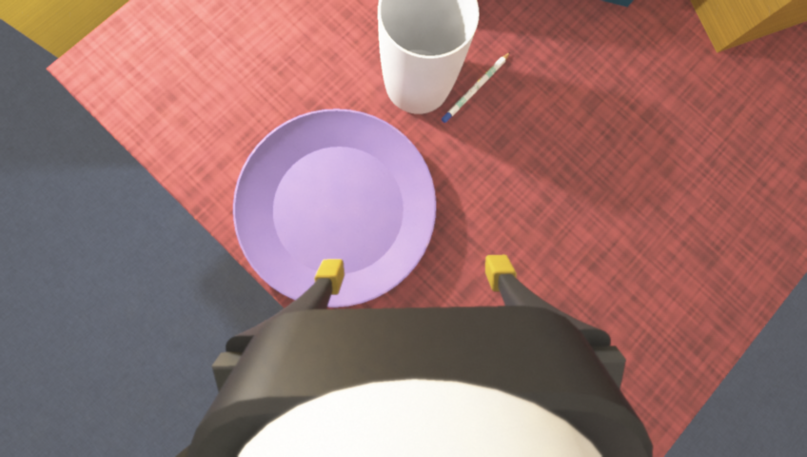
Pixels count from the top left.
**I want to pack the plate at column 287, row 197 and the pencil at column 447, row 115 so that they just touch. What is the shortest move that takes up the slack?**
Approximately 6 centimeters

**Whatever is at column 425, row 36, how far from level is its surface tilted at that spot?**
Approximately 86 deg

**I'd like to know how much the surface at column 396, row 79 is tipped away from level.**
Approximately 88 deg

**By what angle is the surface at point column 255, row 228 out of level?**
Approximately 37 deg

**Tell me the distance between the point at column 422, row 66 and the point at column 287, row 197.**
Approximately 20 centimeters

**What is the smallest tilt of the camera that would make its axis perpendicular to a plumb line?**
Approximately 82 deg

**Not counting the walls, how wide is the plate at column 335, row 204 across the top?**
Approximately 21 centimeters

